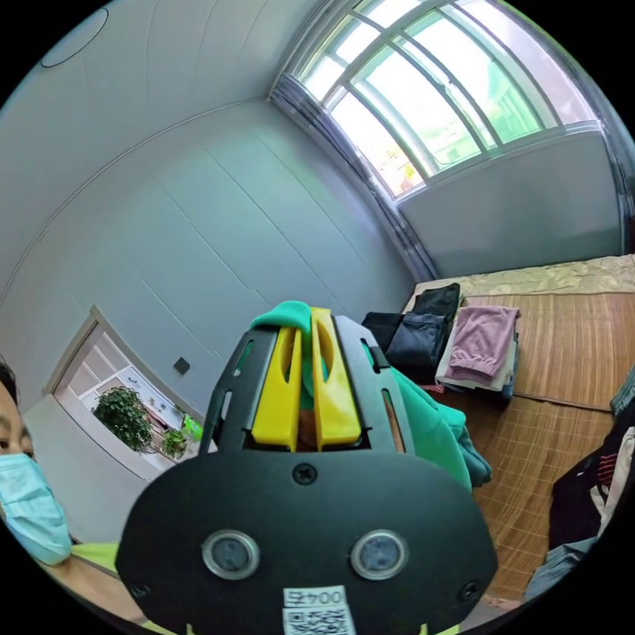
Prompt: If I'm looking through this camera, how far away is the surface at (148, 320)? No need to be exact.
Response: 111 centimetres

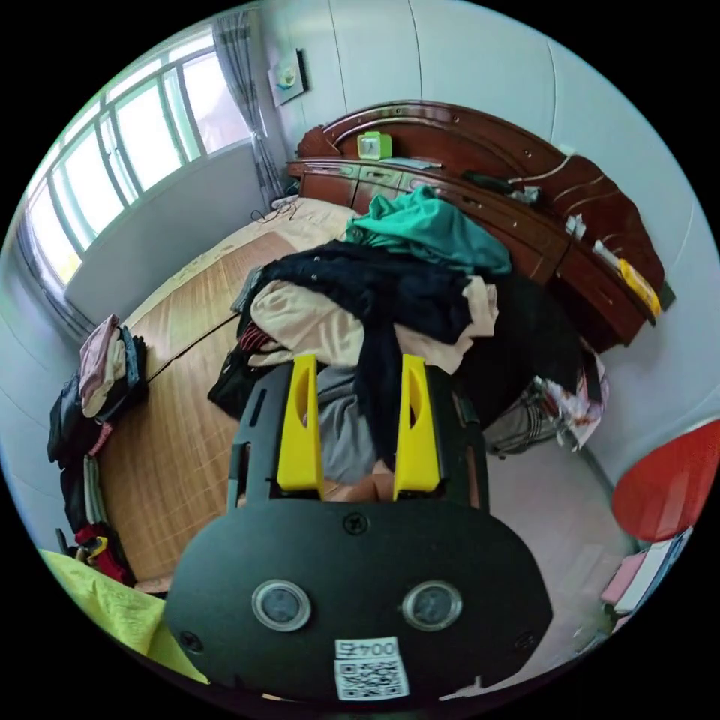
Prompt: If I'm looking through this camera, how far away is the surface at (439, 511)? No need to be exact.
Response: 5 centimetres

